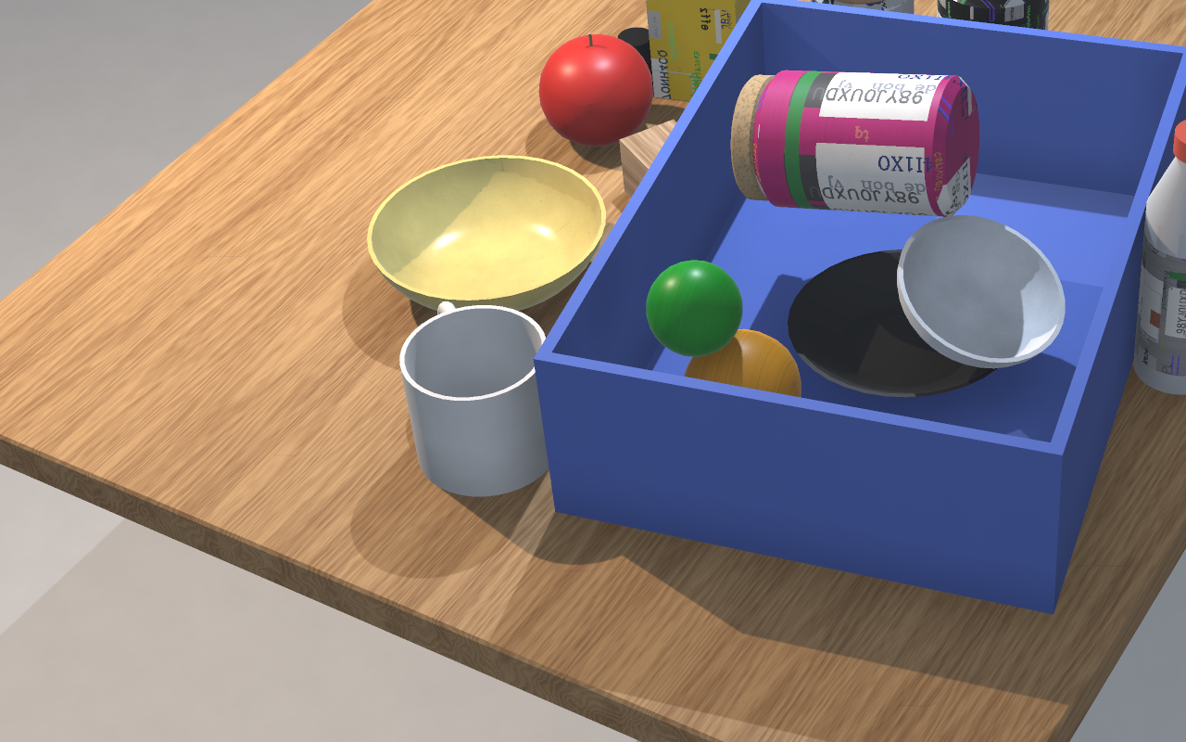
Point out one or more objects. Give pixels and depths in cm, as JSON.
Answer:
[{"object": "jar", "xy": [857, 142], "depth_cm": 136.7}, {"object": "bowl", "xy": [487, 232], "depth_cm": 156.6}]

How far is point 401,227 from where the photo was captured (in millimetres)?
1546

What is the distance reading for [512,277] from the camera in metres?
1.526

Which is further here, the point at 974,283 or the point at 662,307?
the point at 974,283

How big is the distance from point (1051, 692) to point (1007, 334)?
26.8 centimetres

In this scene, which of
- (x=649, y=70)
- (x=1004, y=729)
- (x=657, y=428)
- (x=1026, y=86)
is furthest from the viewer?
(x=649, y=70)

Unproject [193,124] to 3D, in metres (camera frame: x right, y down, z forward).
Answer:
(-0.524, -0.322, 2.958)

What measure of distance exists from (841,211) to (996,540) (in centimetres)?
37.8

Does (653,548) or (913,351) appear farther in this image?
(913,351)

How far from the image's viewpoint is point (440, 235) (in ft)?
5.119

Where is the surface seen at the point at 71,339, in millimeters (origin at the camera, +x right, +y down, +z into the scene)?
(-352, -21, 1525)

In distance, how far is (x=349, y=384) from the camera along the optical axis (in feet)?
4.798

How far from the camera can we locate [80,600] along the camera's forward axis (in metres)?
2.303

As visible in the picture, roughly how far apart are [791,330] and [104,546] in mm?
1154

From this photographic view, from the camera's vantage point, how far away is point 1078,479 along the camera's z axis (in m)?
1.258

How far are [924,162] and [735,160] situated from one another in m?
0.124

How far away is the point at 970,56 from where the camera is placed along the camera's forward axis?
1510mm

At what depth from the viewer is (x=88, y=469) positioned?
1.422 metres
